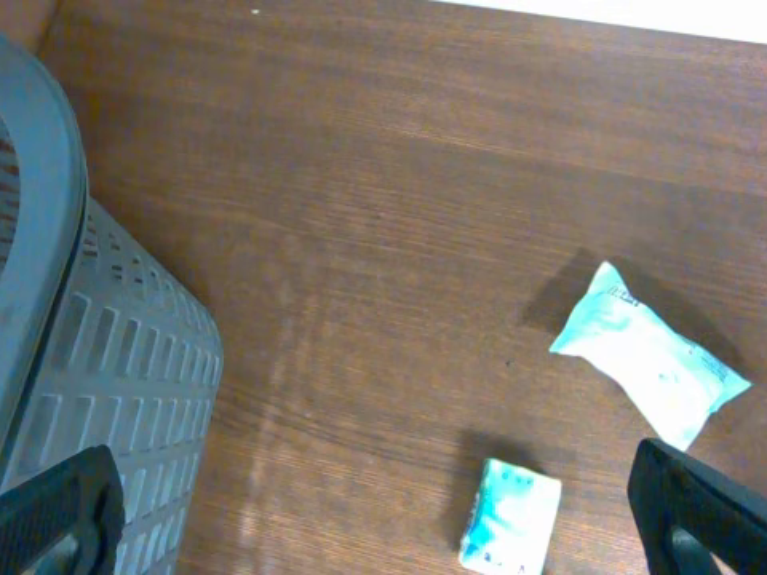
How far across, left or right, is the grey basket at (45, 344) from the jaws (cm)? Return JSON. Positive means right. -> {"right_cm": -9.9}
